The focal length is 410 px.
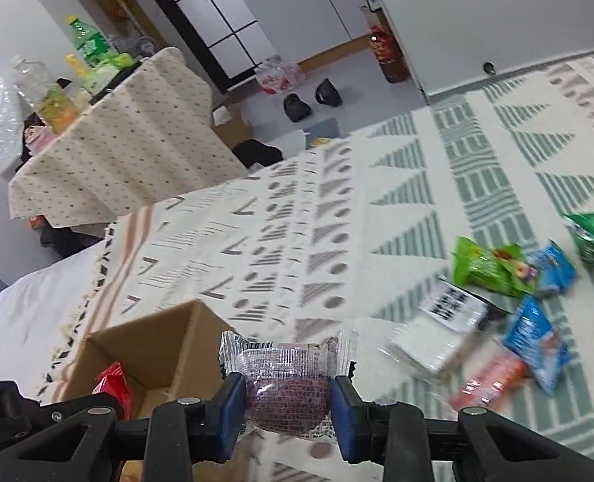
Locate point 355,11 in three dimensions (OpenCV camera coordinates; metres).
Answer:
(0.368, -1.441, 2.296)

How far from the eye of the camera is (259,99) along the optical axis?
8.578 ft

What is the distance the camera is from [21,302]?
89.9cm

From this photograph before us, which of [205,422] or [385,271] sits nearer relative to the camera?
[205,422]

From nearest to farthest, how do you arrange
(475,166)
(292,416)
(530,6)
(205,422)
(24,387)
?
(205,422), (292,416), (475,166), (24,387), (530,6)

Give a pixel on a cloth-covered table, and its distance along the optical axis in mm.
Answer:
(121,140), 826 mm

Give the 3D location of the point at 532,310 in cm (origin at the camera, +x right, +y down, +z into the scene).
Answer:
(15.3, 4.1, 23.5)

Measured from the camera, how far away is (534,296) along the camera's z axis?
26.4 cm

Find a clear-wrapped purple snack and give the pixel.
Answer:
[289, 390]

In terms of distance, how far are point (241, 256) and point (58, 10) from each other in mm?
1614

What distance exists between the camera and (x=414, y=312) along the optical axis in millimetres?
321

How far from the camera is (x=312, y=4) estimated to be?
2.306 meters

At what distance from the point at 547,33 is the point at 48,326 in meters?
1.765

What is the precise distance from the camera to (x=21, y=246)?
1.468 meters

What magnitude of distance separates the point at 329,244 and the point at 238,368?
31.9 centimetres

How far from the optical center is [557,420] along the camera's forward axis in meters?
0.198

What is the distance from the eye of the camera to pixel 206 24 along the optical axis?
290.9 centimetres

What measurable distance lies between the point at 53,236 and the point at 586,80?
1557 mm

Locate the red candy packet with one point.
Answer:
[116,383]

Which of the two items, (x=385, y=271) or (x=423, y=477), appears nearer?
(x=423, y=477)
